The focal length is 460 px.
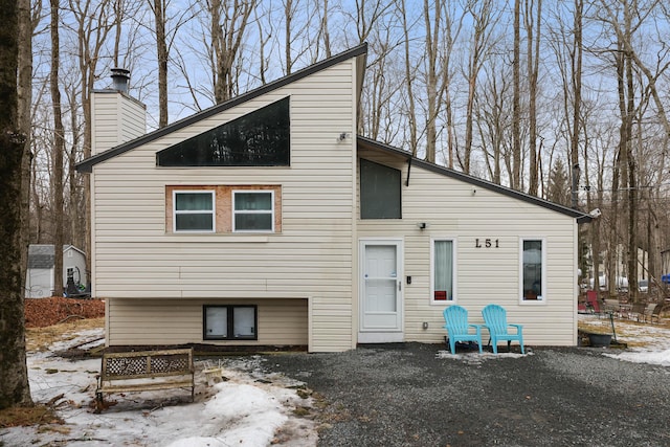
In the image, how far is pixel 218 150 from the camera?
8.71 m

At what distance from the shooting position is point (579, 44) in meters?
18.7

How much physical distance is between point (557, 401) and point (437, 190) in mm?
4810

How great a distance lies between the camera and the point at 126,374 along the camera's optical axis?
589cm

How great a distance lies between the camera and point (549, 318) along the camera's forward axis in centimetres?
948

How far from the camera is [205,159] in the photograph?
871 cm

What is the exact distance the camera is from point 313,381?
686cm

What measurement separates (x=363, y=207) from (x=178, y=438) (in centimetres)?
603

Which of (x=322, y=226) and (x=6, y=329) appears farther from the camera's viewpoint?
(x=322, y=226)

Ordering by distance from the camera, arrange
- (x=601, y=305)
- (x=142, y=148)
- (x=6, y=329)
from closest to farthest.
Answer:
(x=6, y=329)
(x=142, y=148)
(x=601, y=305)

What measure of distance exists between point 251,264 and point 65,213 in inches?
1326

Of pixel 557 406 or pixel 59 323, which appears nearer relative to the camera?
pixel 557 406

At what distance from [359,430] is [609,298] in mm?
22903

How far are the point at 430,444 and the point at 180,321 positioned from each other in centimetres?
618

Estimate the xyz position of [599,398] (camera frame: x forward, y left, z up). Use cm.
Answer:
(611, -349, -231)

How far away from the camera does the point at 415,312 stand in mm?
9547

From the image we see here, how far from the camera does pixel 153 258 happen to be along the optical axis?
8.66 m

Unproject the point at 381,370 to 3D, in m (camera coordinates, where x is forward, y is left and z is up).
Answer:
(7.46, -0.75, -2.36)

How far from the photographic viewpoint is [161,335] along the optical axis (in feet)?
30.5

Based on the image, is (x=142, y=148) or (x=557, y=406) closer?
(x=557, y=406)

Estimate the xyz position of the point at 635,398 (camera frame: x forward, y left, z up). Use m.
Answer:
(6.12, -3.98, -2.31)

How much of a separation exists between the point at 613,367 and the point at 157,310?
8398 millimetres

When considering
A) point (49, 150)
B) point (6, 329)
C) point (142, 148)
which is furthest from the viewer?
point (49, 150)
